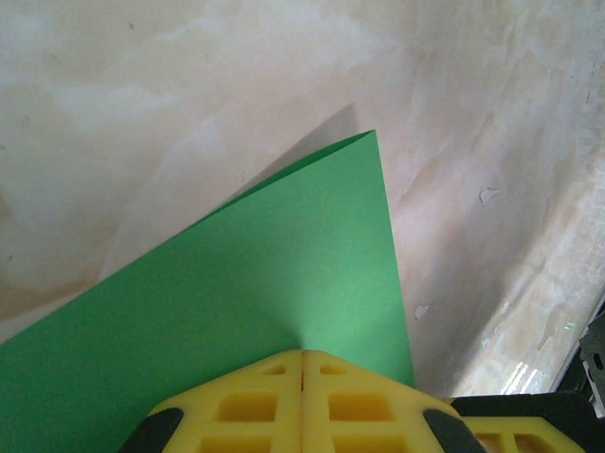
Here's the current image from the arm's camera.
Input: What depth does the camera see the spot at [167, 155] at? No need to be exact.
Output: In this image, the depth of the spot at [167, 155] is roughly 6 centimeters.
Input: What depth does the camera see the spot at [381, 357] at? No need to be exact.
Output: In this image, the depth of the spot at [381, 357] is roughly 12 centimeters.
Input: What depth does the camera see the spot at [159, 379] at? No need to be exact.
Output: In this image, the depth of the spot at [159, 379] is roughly 7 centimeters.
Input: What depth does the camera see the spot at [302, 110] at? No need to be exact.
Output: In this image, the depth of the spot at [302, 110] is roughly 8 centimeters.
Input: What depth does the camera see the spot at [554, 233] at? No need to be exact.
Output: In this image, the depth of the spot at [554, 233] is roughly 21 centimeters.
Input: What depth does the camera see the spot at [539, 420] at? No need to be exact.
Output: In this image, the depth of the spot at [539, 420] is roughly 11 centimeters.
